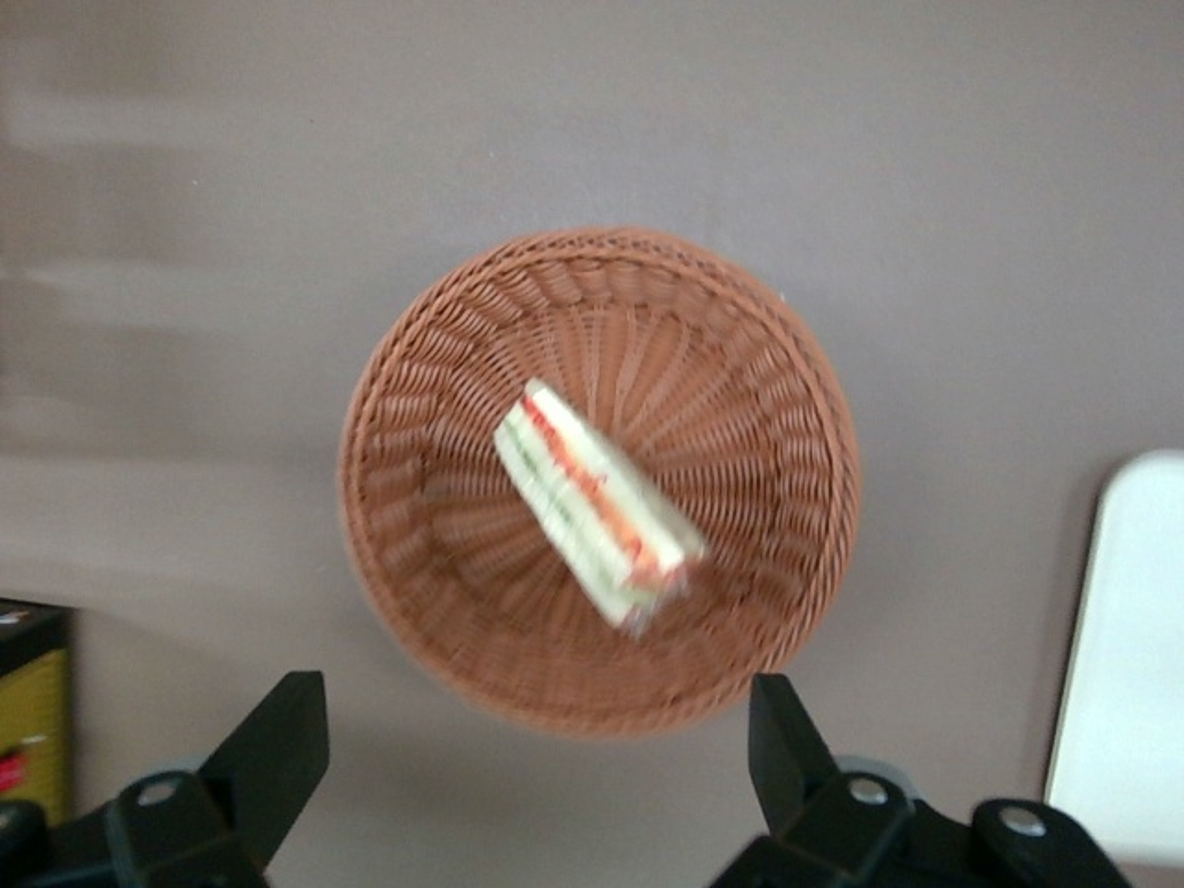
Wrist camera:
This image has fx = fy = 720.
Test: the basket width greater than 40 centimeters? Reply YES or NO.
NO.

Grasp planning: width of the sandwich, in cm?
5.9

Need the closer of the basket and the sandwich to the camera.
sandwich

